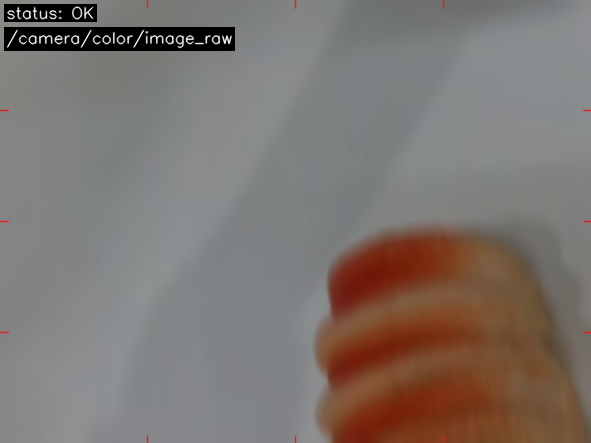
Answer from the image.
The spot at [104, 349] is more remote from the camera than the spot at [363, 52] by 0.066m.
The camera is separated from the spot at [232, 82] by 0.395m.
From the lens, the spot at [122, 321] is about 0.403m away.
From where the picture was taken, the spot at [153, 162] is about 0.421m away.
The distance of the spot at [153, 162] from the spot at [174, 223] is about 0.040m.
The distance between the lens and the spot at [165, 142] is 0.419m.
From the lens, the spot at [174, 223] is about 0.395m away.
